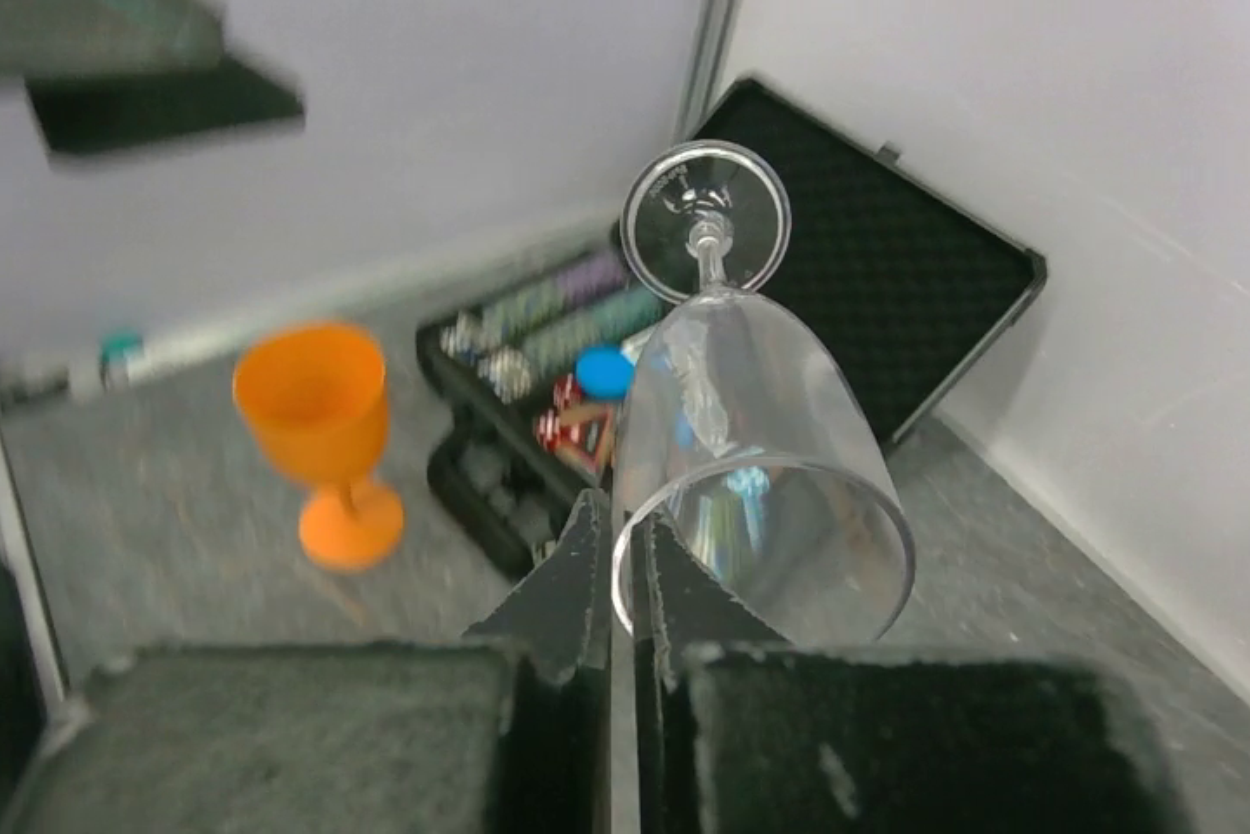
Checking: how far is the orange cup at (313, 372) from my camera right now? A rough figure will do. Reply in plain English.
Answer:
In this image, the depth of the orange cup at (313, 372) is roughly 47 centimetres.
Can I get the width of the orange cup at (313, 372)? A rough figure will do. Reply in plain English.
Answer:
The breadth of the orange cup at (313, 372) is about 7 centimetres.
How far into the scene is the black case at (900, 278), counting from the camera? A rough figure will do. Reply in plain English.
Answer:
In camera coordinates, the black case at (900, 278) has a depth of 63 centimetres.
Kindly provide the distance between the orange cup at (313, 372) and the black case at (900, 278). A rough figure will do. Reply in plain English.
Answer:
distance from the orange cup at (313, 372) to the black case at (900, 278) is roughly 46 centimetres
